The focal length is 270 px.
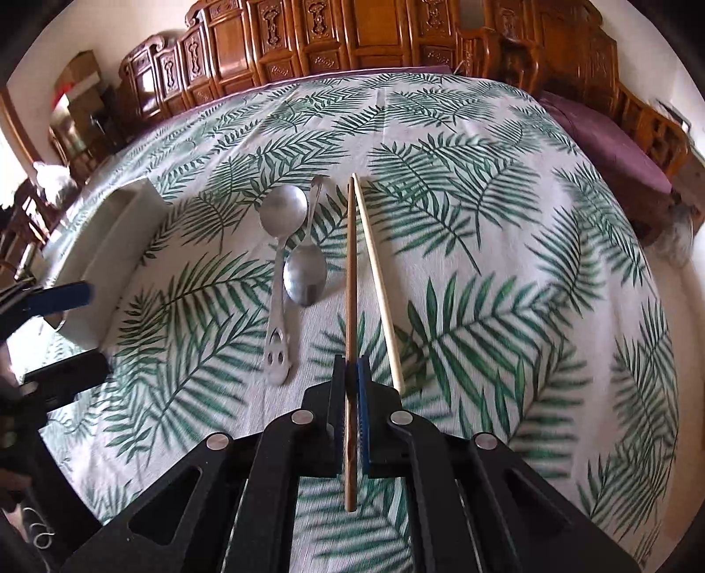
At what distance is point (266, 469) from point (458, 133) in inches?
14.07

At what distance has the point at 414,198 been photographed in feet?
0.706

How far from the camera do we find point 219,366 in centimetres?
16.3

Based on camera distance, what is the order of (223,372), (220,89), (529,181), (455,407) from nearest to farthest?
(455,407), (223,372), (529,181), (220,89)

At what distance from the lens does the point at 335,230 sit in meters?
0.208

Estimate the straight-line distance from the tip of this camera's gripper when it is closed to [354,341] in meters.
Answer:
0.015

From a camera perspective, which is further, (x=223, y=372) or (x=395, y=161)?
(x=395, y=161)

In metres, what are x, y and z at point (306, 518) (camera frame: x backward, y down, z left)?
(-0.110, 0.120, 0.024)

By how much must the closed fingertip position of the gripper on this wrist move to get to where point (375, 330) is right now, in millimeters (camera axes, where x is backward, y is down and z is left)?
(-33, -17, -14)

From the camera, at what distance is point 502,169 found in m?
0.226

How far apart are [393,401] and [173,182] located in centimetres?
41.0

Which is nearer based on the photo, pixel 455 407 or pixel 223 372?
pixel 455 407

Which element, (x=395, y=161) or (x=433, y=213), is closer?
(x=433, y=213)

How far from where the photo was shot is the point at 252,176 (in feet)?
0.893

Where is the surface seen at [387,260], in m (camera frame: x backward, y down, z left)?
(-0.187, -0.026, -0.025)

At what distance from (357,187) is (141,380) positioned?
0.247 meters

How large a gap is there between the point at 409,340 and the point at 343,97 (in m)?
0.427

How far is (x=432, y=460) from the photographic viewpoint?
6.2 cm

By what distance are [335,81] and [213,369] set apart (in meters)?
0.578

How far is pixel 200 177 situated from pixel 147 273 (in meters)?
0.156

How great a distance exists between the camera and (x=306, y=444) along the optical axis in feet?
0.238

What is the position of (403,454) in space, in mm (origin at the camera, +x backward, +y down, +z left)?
(-70, 46, -16)

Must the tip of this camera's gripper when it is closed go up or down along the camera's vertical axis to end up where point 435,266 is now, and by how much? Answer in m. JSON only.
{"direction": "up", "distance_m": 0.057}

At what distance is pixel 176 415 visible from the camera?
148mm

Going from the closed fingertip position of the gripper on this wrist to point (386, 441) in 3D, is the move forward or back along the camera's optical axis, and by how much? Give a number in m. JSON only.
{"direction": "back", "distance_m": 0.055}

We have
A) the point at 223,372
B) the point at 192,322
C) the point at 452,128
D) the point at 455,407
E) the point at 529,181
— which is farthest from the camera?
the point at 452,128

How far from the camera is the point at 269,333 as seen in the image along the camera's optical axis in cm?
17.0
